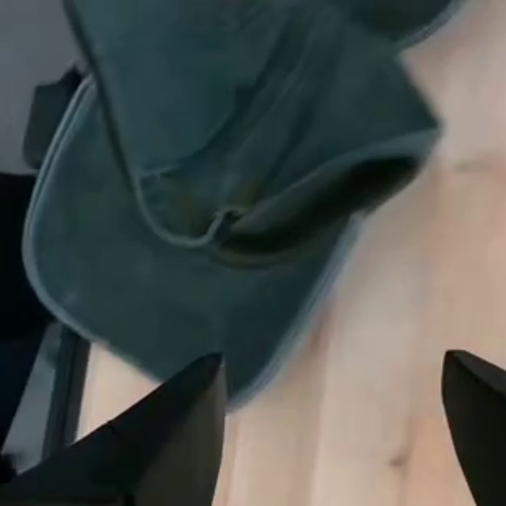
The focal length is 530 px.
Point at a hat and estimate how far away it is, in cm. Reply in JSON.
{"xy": [249, 127], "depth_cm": 29.6}
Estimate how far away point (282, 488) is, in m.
0.281
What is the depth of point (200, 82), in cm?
28.5
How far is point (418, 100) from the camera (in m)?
0.263
